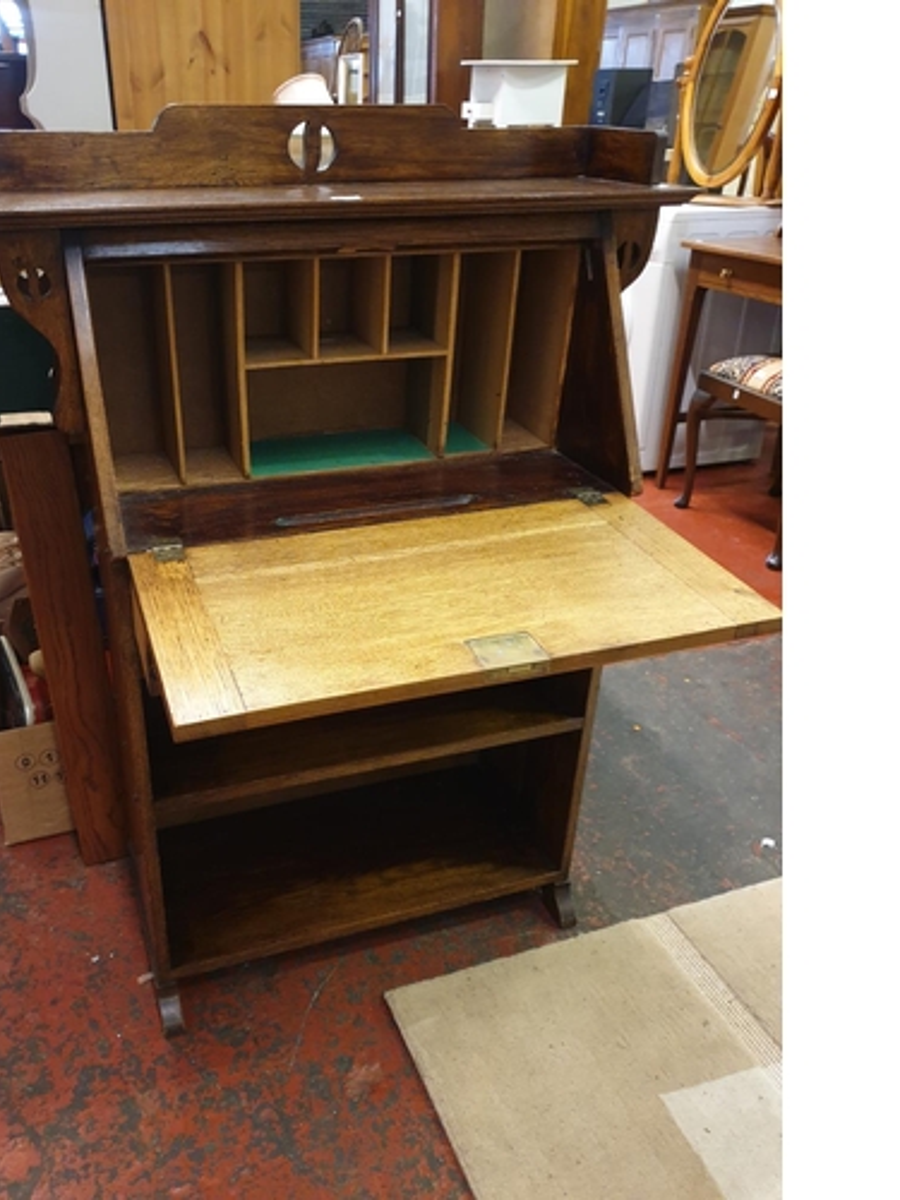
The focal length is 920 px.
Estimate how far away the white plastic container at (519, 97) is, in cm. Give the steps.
Edges: (461, 62), (577, 63)
Physical span ≈ 32.5 cm
Span in pixels = √((577 - 461)² + (63 - 62)²) = 116 px
Distance = focal length × physical span / span in pixels = 920 × 32.5 / 116 = 257.8 cm
